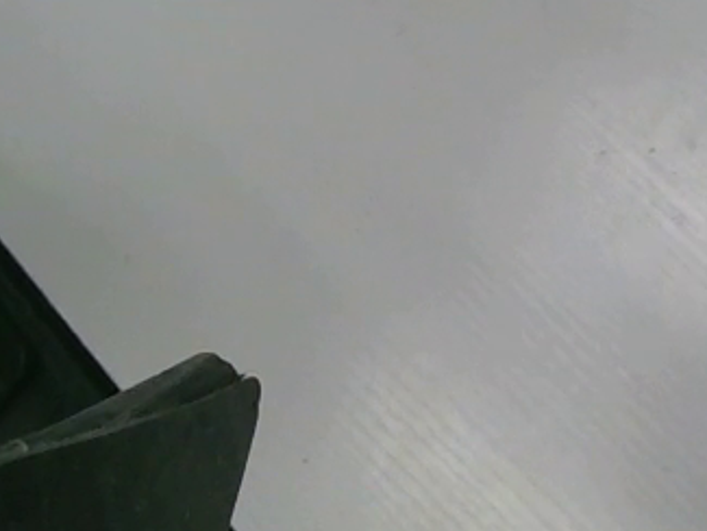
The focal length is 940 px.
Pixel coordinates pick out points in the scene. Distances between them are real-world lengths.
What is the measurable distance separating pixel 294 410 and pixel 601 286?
0.124 metres

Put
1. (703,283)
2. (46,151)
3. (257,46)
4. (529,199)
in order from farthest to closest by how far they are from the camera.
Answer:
1. (46,151)
2. (257,46)
3. (529,199)
4. (703,283)

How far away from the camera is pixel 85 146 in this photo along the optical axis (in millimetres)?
429

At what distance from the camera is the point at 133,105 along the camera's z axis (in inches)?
16.65

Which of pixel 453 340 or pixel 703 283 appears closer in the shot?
pixel 703 283

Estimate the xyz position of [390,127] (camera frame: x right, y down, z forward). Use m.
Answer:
(0.016, -0.054, 0.369)

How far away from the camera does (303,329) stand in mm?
368

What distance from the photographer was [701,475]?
0.295 m

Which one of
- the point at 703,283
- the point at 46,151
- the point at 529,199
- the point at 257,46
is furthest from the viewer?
the point at 46,151

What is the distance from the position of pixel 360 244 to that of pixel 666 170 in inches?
4.68

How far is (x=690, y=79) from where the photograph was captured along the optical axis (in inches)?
12.68

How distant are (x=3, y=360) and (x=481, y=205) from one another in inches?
8.18

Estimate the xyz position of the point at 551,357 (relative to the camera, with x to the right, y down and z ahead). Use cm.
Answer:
(7.0, 3.2, 32.4)

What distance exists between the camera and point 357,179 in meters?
0.370

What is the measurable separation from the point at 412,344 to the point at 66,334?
152mm

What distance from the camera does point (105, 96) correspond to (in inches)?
16.92

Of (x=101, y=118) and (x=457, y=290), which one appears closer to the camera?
(x=457, y=290)

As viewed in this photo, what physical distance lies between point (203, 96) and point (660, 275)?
205mm

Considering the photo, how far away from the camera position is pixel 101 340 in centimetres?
40.6

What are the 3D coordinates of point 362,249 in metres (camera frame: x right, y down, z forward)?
(0.005, -0.006, 0.364)

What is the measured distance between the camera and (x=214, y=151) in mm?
401

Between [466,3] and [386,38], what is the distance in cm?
3.5

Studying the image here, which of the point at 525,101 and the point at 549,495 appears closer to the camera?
the point at 549,495
